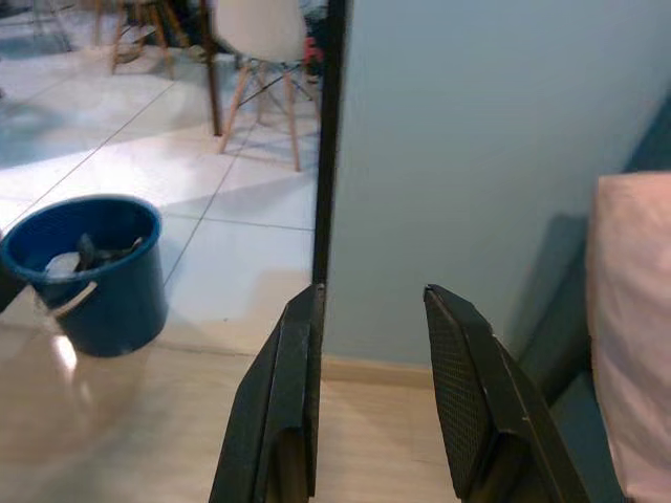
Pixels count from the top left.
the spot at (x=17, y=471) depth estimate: 81.7 cm.
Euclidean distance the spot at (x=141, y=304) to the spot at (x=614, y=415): 86.3 cm.
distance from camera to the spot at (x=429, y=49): 52.8 cm.
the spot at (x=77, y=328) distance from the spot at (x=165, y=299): 20.3 cm.
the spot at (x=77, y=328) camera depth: 88.8 cm.
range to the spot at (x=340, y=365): 94.1 cm.
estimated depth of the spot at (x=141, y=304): 92.6 cm.
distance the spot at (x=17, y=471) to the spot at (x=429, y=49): 102.4 cm.
